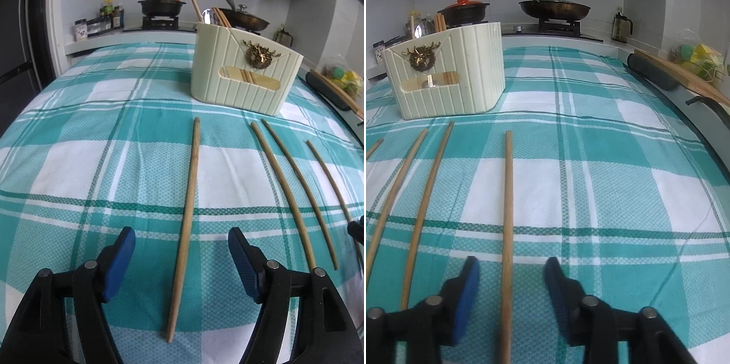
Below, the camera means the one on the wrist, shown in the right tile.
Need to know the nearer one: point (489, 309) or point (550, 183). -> point (489, 309)
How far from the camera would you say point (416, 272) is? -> 11 centimeters
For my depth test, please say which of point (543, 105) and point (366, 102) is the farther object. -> point (366, 102)
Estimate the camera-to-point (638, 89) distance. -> 41 centimeters
